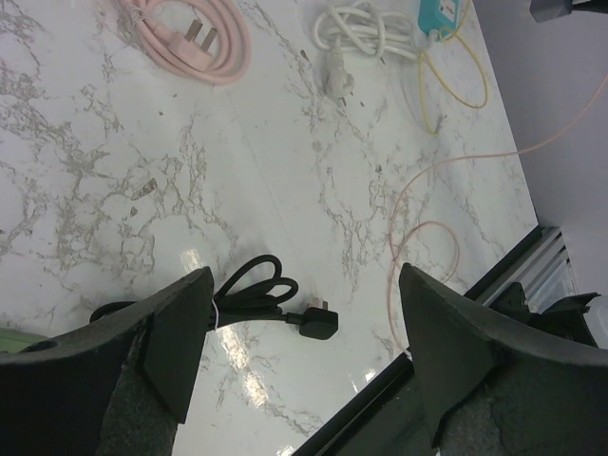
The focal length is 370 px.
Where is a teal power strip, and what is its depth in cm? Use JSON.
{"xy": [438, 14], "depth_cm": 52.9}
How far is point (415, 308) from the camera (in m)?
0.127
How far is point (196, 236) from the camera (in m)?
0.342
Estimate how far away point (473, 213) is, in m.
0.588
